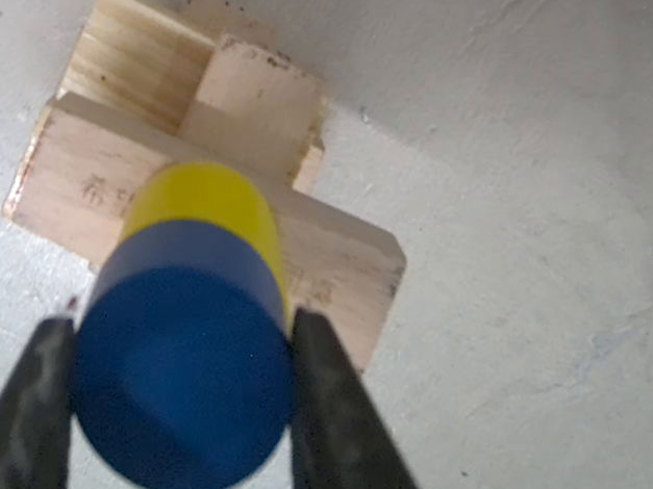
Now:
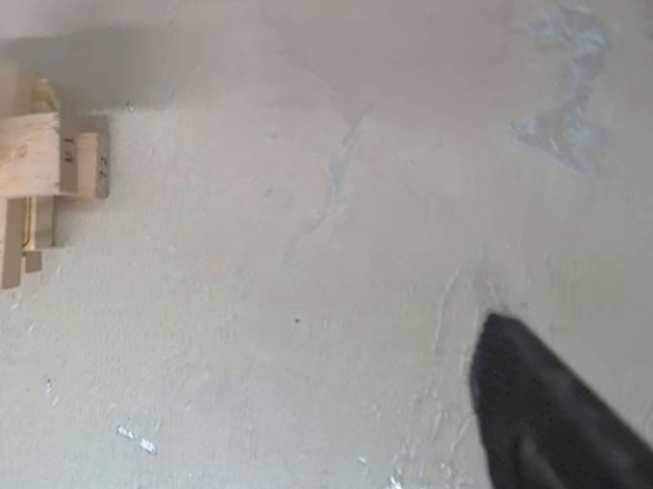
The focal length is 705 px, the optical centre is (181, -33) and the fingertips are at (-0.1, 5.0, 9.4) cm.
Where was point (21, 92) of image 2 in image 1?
[307, 129]
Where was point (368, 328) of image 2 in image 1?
out of view
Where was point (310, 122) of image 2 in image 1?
[601, 270]
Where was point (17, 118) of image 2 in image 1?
[314, 214]
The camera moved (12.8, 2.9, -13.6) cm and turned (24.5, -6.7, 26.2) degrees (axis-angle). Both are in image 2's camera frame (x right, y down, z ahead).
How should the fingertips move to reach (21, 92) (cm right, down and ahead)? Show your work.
Match in image 1: (307, 129)
Lens distortion: small
Without the rotation = (307, 129) rotated by (-24.5, 6.7, -26.2) degrees = (580, 387)
Shift in x = 580 - 21 = 559 px
Pixels from centre = 580 - 181 = 399 px
Depth = (focal length × move right - pixels from centre × move ahead) / shift = (705 × 12.8 - 399 × (-13.6)) / 559 = (9024 - (-5426.4)) / 559 = 14450.4 / 559 = 25.9 cm
Right of the camera ≈ -5.9 cm
Down from the camera ≈ 4.3 cm
Offset = (right, down, depth) - fingertips = (-5.9, 4.3, 25.9) - (-0.1, 5.0, 9.4) = (-5.8, -0.7, 16.5) cm
If I closed now, would that point be between the fingertips? no
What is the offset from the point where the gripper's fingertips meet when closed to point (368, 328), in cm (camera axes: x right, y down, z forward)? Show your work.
Match in image 1: out of view, so can't triangulate
Depth by eye ≈ 25.4 cm
Right of the camera ≈ 6.8 cm
Down from the camera ≈ 12.2 cm
Offset = (right, down, depth) - fingertips = (6.8, 12.2, 25.4) - (-0.1, 5.0, 9.4) = (6.9, 7.2, 16.0) cm
If I closed now, would that point be between the fingertips? no
